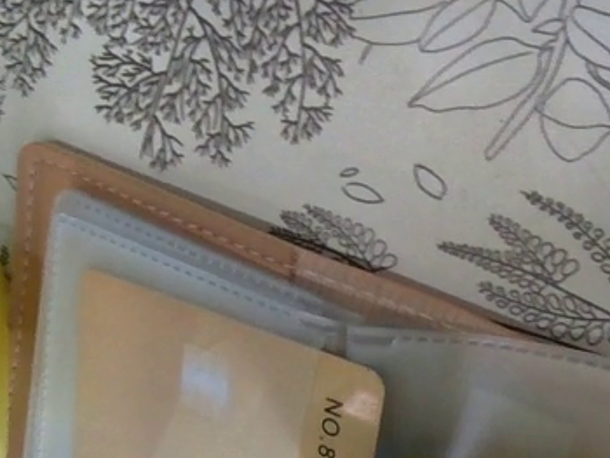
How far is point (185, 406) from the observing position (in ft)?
0.366

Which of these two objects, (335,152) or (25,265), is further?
(25,265)

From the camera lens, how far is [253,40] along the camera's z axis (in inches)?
3.99

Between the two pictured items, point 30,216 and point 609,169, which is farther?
point 30,216

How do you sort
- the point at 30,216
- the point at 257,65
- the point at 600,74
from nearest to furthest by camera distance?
the point at 600,74 → the point at 257,65 → the point at 30,216

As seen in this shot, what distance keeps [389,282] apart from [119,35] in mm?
60

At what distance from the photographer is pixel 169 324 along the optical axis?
0.112 metres

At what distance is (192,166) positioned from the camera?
0.111m

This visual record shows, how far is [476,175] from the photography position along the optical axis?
0.087 m

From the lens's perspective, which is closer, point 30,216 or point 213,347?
point 213,347

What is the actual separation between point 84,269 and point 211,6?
0.161 ft

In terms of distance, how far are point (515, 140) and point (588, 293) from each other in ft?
0.071

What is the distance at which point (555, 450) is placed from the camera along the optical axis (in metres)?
0.085

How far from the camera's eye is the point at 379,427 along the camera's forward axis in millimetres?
96

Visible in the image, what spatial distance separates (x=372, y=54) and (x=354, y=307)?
36 mm

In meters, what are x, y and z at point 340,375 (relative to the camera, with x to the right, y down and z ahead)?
(0.005, 0.021, 0.097)

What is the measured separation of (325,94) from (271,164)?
14 mm

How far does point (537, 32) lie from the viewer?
8.0 centimetres

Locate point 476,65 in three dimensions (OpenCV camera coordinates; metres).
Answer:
(0.022, -0.021, 0.085)

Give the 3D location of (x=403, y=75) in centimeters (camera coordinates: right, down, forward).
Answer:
(1.3, -2.0, 9.0)

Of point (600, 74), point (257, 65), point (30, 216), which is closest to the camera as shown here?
point (600, 74)

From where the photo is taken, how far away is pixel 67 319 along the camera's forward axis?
0.123 m

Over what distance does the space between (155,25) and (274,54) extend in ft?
0.073
